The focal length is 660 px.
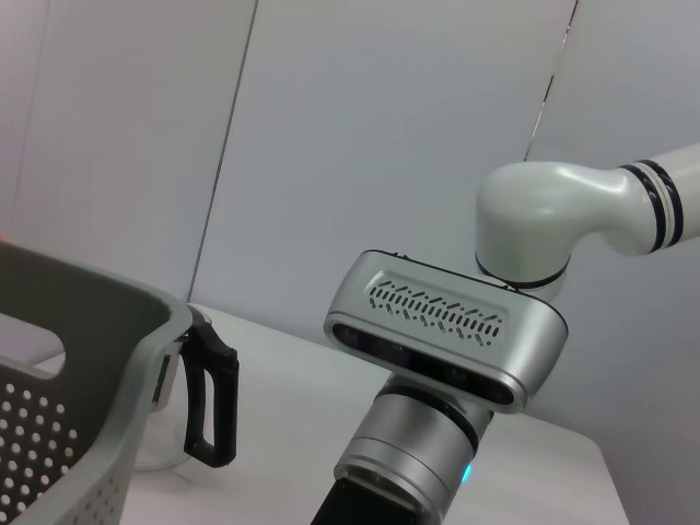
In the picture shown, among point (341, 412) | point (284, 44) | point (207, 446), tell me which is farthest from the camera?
point (284, 44)

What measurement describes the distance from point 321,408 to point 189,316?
1.454 ft

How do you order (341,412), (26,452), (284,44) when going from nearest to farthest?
(26,452), (341,412), (284,44)

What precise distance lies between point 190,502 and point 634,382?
0.620 meters

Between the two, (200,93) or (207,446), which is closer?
(207,446)

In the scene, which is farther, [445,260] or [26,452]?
[445,260]

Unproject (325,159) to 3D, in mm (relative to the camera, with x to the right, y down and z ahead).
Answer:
(-23, -144, 890)

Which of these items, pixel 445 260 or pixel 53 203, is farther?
pixel 445 260

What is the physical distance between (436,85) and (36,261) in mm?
625

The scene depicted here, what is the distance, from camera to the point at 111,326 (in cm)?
33.0

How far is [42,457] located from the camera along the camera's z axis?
0.347 metres

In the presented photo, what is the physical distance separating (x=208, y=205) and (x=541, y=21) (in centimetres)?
49.3

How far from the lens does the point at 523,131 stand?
2.767 feet

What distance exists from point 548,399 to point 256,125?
0.537 m

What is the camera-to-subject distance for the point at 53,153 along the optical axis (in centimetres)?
58.5

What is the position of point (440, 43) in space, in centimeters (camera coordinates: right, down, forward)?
(12.2, -28.1, 84.0)

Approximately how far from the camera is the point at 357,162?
884 millimetres

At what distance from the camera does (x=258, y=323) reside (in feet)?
3.114

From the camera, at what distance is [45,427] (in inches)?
13.58

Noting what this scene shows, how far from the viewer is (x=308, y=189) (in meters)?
0.901

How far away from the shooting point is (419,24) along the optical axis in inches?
33.07

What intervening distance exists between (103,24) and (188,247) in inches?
14.61

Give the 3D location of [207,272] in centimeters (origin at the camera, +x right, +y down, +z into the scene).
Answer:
(-19.3, 0.9, 94.7)
